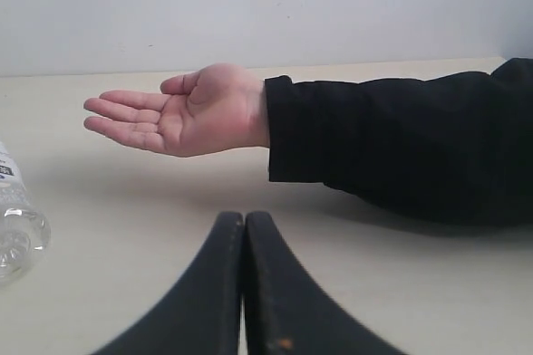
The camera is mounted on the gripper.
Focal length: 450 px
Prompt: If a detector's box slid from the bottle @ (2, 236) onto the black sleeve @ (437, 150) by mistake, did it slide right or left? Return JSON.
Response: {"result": "right"}

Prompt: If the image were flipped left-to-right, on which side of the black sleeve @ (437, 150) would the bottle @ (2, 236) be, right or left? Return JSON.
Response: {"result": "right"}

